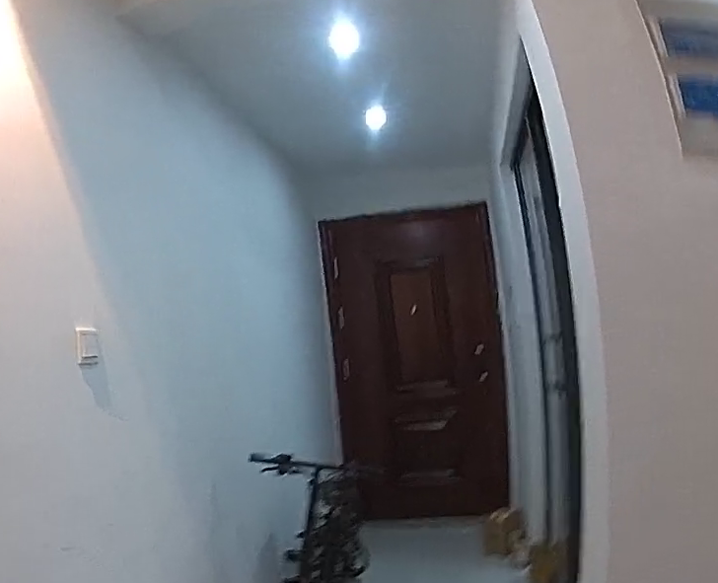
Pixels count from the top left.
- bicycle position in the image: (329, 548)
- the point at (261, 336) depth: 2.81 m.
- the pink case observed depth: Pink case not visible.
